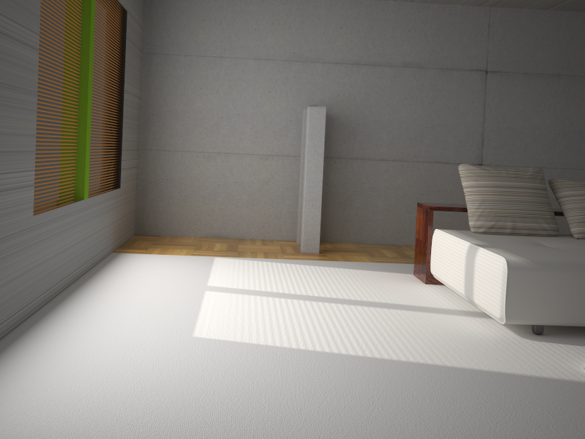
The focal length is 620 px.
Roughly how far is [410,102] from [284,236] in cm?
238

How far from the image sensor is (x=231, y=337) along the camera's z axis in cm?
388

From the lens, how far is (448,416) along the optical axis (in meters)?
2.90

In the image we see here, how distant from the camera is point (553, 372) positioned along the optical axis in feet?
11.7

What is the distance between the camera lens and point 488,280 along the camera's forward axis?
14.4 feet

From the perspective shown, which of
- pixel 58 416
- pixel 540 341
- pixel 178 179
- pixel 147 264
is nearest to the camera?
pixel 58 416

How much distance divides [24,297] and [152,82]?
172 inches

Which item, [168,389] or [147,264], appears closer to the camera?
[168,389]

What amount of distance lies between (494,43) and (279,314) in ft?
17.5

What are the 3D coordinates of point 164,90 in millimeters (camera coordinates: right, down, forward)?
(-1622, -1633, 7711)

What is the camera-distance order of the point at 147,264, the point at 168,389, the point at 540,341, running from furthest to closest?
1. the point at 147,264
2. the point at 540,341
3. the point at 168,389

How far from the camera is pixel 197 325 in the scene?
4.08 meters

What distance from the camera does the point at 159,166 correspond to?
7820 mm

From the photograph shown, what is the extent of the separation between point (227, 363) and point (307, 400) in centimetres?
61

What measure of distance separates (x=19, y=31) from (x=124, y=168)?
3.43m

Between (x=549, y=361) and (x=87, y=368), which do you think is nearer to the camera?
(x=87, y=368)

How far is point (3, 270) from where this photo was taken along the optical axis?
355 centimetres

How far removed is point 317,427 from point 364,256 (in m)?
4.48

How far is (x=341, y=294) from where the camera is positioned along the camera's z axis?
518 cm

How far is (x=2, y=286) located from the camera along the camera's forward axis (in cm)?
354

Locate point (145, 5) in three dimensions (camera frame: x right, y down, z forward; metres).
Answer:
(-1.85, -2.69, 7.58)

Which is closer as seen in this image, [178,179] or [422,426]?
[422,426]

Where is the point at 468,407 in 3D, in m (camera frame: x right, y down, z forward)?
(0.83, 0.88, 3.02)
